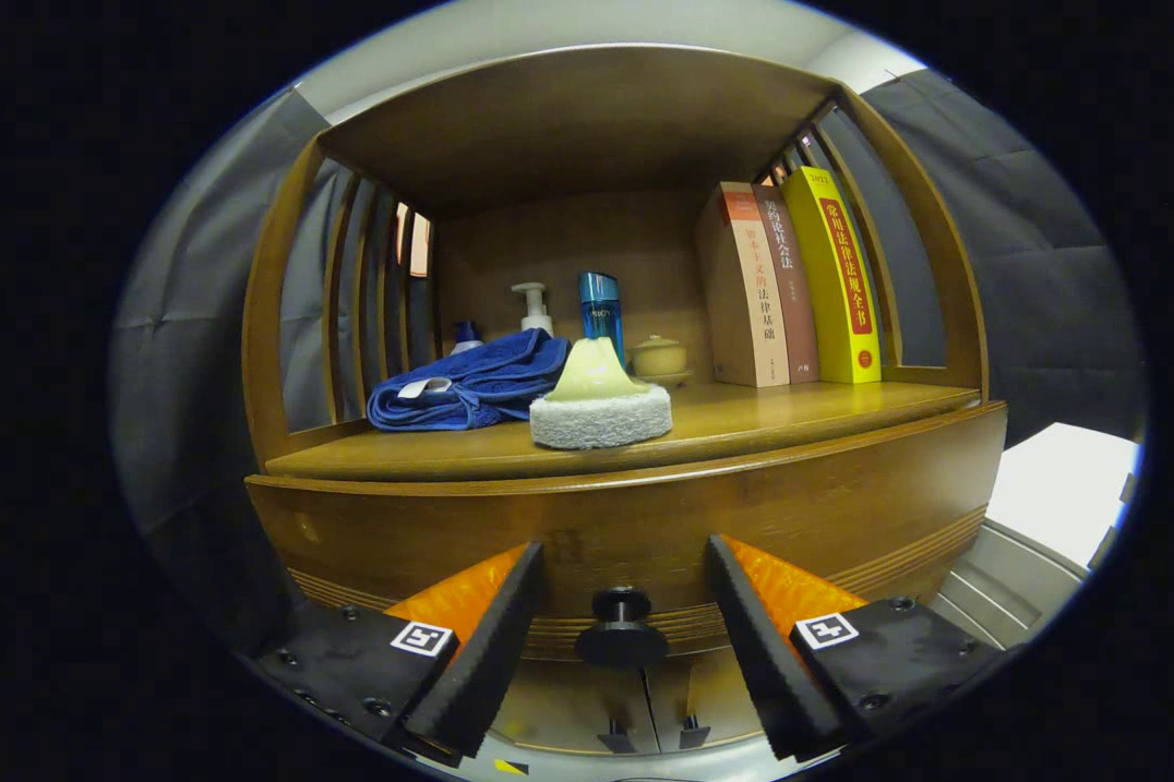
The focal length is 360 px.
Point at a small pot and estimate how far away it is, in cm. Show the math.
Position in the image: (659, 356)
Opposite edges: (630, 355), (685, 355)
Size in pixels = 685 - 630 = 55 px
Real size ≈ 7.4 cm
Depth = focal length * real size / size in pixels = 360 * 7.4 / 55 = 48.4 cm
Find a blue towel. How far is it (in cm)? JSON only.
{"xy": [500, 374], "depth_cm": 30.2}
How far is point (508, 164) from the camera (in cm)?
38.6
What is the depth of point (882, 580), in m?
0.15
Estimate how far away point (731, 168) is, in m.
0.44
